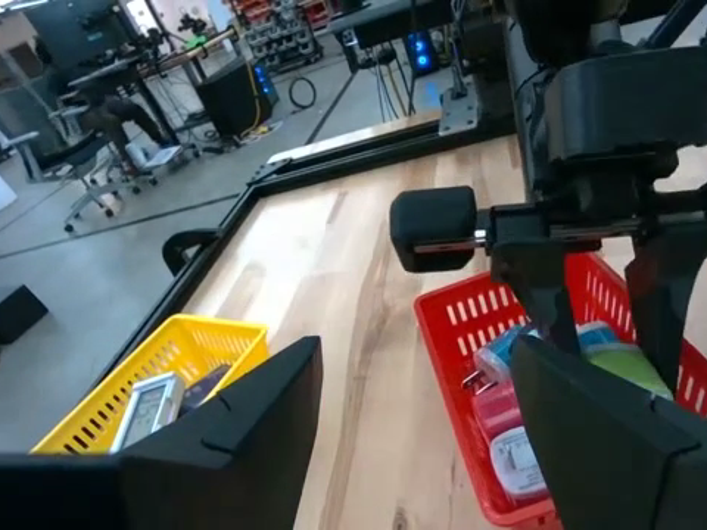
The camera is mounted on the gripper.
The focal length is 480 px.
**Question:** Could you estimate how much farther the surface at (143, 209) is from the camera than the surface at (648, 122)? Tell me briefly.
**Answer:** Looks like 359.6 cm.

**Question:** which is nearer, the surface at (556, 451) or the surface at (323, 323)
Tell me briefly.
**Answer:** Should be the surface at (556, 451).

**Question:** Which of these is closer to the viewer: the surface at (675, 320) or the surface at (49, 174)? Answer in a sentence.
**Answer:** The surface at (675, 320) is closer to the camera.

**Question:** Find the distance between the surface at (556, 451) and the surface at (143, 209). Answer in a sentence.
**Answer:** I get 403.6 cm.

